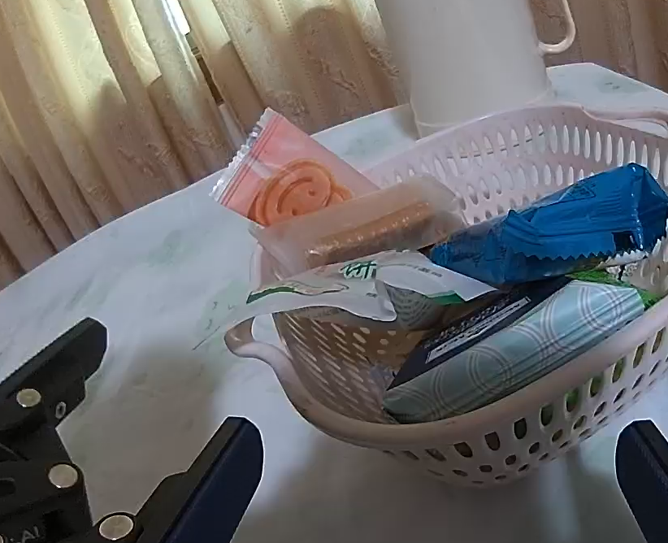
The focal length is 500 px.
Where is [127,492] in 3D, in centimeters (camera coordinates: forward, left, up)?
(22.5, 11.2, -11.0)

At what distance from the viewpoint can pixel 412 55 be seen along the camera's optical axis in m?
0.37

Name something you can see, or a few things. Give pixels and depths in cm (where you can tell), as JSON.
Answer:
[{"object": "glossy blue foil packet", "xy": [566, 227], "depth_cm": 11.3}, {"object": "clear crinkled wrapper", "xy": [354, 223]}]

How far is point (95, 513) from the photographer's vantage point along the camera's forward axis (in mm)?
223

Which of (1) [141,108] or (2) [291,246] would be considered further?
(1) [141,108]

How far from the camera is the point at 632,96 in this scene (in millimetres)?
364

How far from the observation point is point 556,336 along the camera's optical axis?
0.304 ft

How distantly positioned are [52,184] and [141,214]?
0.59m

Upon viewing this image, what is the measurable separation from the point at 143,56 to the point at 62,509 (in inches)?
37.21

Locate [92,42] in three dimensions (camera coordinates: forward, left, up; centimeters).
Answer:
(89.3, 53.3, 47.2)

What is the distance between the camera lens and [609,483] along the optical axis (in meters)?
0.13

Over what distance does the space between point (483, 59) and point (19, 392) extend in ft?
1.17

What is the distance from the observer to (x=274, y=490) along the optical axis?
19.1cm

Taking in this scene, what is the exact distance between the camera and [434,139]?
0.23 meters

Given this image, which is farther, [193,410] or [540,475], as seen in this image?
[193,410]

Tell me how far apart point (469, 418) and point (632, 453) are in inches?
1.47

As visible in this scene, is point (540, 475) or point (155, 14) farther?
point (155, 14)

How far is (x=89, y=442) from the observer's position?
276mm
